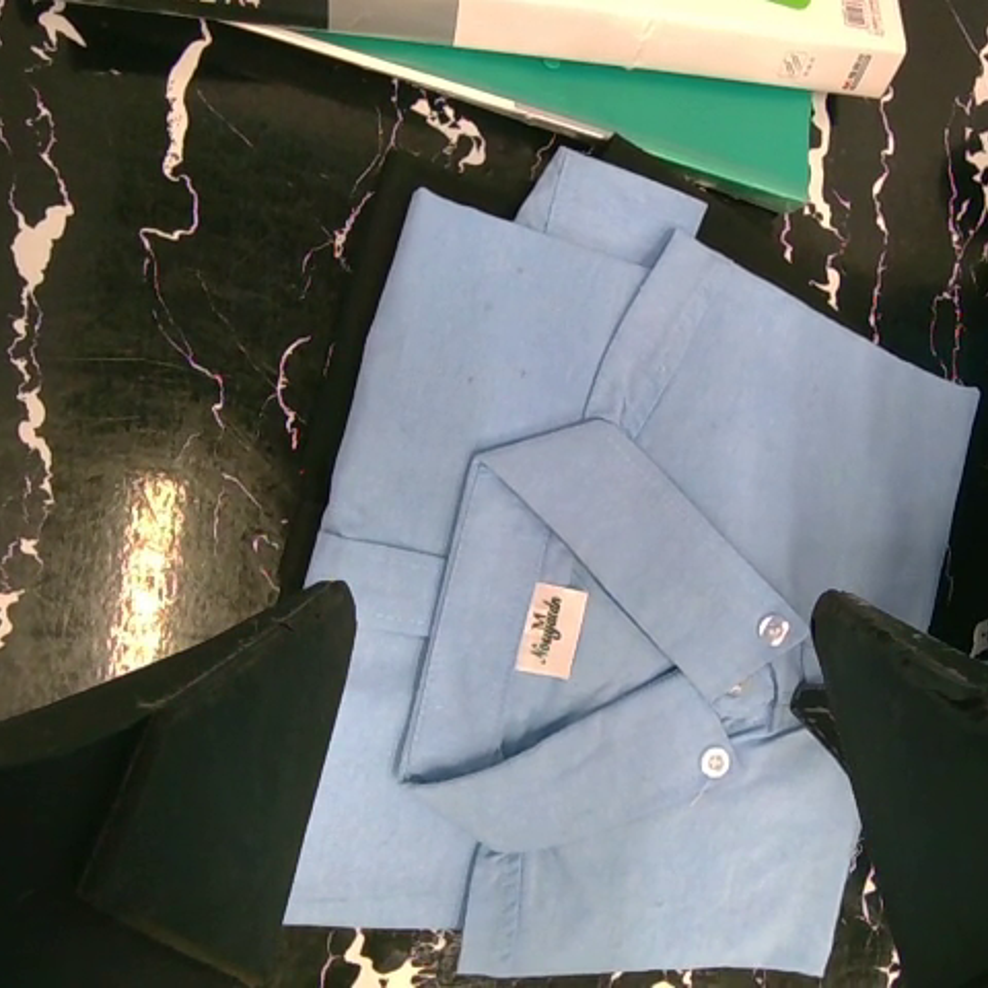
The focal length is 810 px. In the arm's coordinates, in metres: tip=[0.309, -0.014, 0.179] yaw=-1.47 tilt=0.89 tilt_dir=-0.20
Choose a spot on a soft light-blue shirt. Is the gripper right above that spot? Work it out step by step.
Soft light-blue shirt: at (600, 412)
Spot straight below the gripper: (449, 545)
Error right in the image ≈ 0.054 m
Error up in the image ≈ 0.048 m
Image right, in the arm's axes = (cos(yaw), sin(yaw)) = (cos(-1.47), sin(-1.47)) = (0.101, -0.995)
Image up, in the arm's axes = (-sin(yaw), cos(yaw)) = (0.995, 0.101)
Move = error right · image right + error up · image up = 0.054 · (0.101, -0.995) + 0.048 · (0.995, 0.101) = (0.053, -0.049) m
Target = tip + move = (0.309, -0.014) + (0.053, -0.049) = (0.362, -0.063) m
Length of the move = √(0.053² + (-0.049)²) = 0.072 m
Lined up (within 0.02 m)? 0.072 ≥ 0.02, so no
